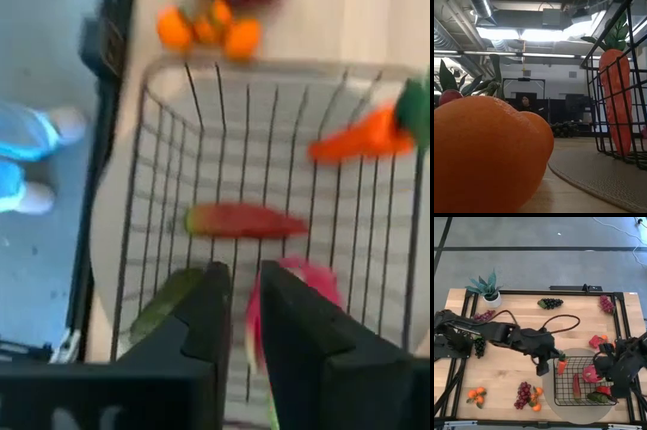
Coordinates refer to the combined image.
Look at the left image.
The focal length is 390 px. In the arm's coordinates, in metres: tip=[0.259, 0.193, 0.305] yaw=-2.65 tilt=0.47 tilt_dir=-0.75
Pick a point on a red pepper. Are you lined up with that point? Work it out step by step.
Red pepper: pixel (246, 221)
Spot straight below the gripper: (258, 255)
Offset right in the picture: about -0.012 m
Offset up in the picture: about 0.036 m
Picture right, in the arm's axes = (cos(yaw), sin(yaw)) = (cos(-2.65), sin(-2.65)) = (-0.882, -0.472)
Picture up, in the arm's axes = (-sin(yaw), cos(yaw)) = (0.472, -0.882)
Move = offset right * picture right + offset up * picture up = -0.012 * (-0.882, -0.472) + 0.036 * (0.472, -0.882) = (0.028, -0.026) m
Target = tip + move = (0.259, 0.193) + (0.028, -0.026) = (0.287, 0.167) m
Length of the move = sqrt(0.028^2 + (-0.026)^2) = 0.038 m
Lined up (within 0.02 m)? 0.038 >= 0.02, so no
